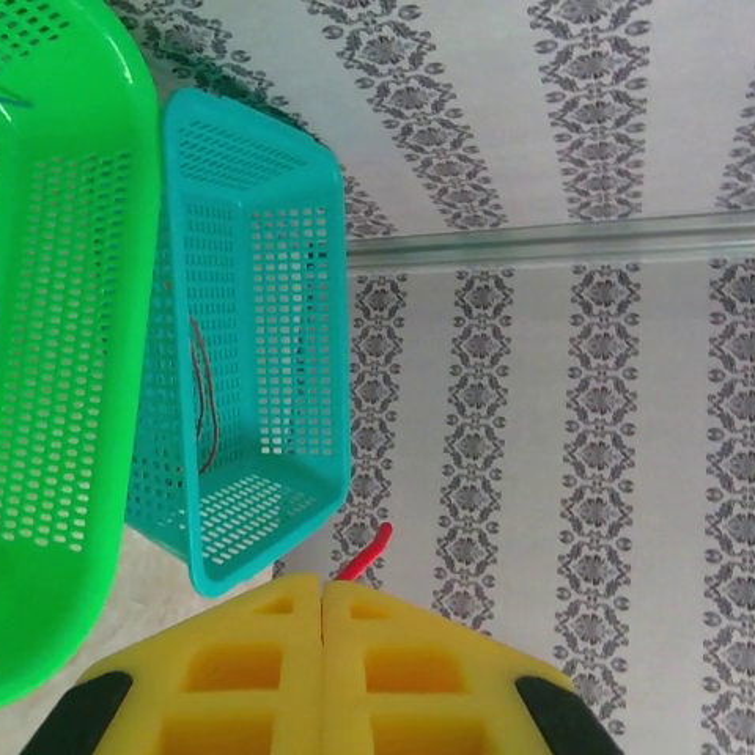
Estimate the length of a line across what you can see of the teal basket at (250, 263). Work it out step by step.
True size ≈ 36.3 cm
Edge pixels: (229, 588), (273, 119)
Size in the image = √((273 − 229)² + (588 − 119)²) = 471 px
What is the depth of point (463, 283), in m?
0.76
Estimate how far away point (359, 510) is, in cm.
77.2
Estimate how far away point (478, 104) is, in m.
0.49
